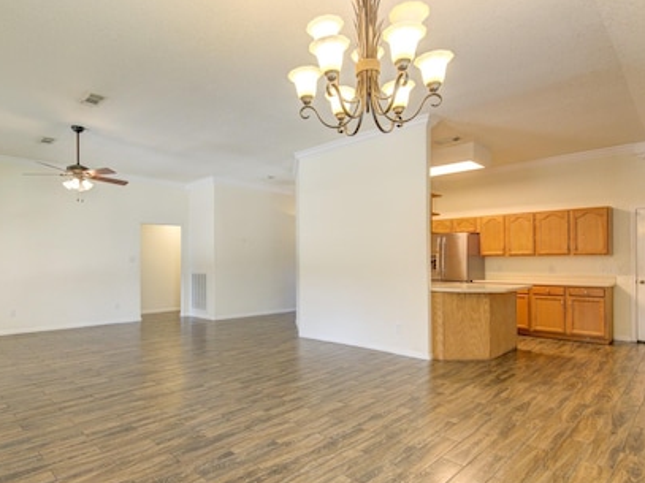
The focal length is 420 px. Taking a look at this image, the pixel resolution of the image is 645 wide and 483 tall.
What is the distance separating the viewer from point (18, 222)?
21.5ft

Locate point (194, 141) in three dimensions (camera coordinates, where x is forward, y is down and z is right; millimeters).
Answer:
(5886, -1431, -1877)

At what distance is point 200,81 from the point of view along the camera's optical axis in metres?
3.93

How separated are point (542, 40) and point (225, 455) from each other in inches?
149

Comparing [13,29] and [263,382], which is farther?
[263,382]

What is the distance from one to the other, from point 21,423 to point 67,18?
3030 mm

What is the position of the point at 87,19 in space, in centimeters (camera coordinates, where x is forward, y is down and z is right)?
(287, -158, -169)

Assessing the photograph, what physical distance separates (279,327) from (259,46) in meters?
5.30

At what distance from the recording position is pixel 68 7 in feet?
8.91

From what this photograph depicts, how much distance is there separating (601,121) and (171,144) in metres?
5.60

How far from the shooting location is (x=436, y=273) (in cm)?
737

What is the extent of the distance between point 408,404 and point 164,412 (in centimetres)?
206

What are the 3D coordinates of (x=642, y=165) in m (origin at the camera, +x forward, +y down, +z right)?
(6.63, -1.09, 4.62)

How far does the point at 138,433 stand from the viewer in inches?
112

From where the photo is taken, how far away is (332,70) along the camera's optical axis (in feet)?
7.82

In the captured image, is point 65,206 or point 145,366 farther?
point 65,206

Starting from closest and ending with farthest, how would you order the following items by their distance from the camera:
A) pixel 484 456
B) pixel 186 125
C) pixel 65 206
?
pixel 484 456
pixel 186 125
pixel 65 206

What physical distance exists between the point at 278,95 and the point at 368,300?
9.64 ft

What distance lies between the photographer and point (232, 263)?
8.83 meters

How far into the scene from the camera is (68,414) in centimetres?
314

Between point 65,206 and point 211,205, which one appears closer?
point 65,206

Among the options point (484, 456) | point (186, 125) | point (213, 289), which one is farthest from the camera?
point (213, 289)

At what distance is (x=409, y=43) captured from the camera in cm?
233
